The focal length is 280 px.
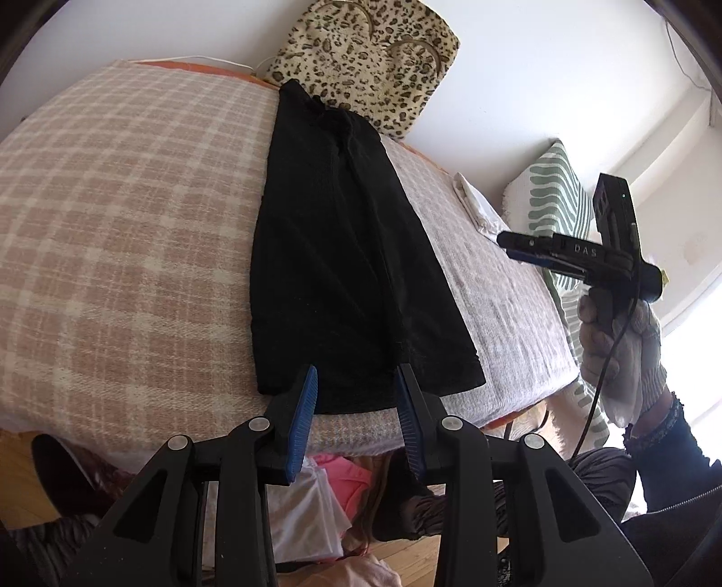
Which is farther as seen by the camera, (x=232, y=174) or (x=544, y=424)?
(x=544, y=424)

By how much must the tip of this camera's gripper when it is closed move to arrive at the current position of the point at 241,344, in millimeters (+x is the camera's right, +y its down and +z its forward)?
(-63, -10, 12)

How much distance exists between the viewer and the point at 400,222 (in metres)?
0.304

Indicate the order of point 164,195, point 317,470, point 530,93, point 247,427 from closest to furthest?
point 247,427, point 164,195, point 317,470, point 530,93

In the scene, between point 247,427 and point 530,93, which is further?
point 530,93

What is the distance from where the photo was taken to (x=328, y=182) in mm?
270

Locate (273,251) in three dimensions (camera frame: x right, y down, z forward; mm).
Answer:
(-57, -33, 183)

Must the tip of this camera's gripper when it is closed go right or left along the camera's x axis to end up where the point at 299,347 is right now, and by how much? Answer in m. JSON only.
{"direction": "left", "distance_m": 0.033}

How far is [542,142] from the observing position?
0.683 meters

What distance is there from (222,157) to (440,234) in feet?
0.972

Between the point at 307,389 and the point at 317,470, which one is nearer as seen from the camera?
the point at 307,389

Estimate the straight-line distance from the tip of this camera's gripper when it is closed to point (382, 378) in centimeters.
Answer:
5.4

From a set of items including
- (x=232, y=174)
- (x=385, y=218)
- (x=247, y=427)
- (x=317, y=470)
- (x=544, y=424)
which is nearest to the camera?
(x=247, y=427)

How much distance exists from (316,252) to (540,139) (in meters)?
0.962

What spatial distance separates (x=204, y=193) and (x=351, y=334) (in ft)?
0.510

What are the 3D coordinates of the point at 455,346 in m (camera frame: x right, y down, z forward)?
(0.091, 0.042, 0.241)

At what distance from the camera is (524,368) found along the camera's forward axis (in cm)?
31.8

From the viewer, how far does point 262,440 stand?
0.070 meters

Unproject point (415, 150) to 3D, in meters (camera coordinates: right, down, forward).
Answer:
(0.155, -0.392, 0.637)

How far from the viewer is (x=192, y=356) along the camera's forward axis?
0.405 feet

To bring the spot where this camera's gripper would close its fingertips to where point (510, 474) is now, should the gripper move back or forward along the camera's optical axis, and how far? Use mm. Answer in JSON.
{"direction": "back", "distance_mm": 71}

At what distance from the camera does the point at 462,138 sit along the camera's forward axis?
26.56 inches

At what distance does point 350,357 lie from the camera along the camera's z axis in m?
0.175

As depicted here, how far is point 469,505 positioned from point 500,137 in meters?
0.942

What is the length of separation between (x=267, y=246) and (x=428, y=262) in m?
0.174

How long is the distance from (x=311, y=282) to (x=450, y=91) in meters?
0.706

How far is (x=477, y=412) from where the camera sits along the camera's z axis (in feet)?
0.725
